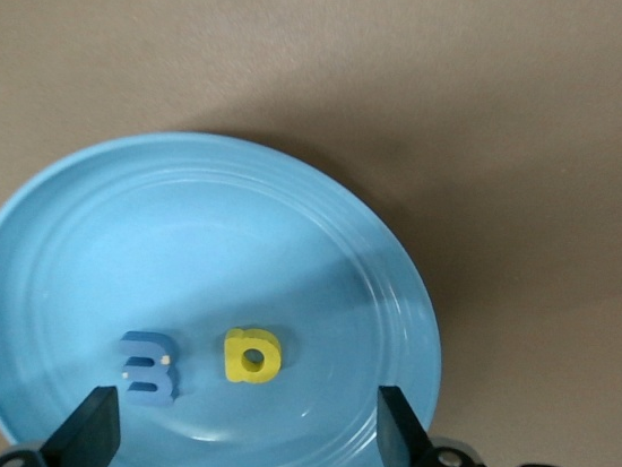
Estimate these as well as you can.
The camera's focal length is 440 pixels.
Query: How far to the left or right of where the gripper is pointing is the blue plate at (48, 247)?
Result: left by 8.6 cm
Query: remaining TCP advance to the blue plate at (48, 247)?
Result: around 2.3 cm
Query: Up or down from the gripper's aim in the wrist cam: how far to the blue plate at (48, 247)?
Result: up by 5.3 cm
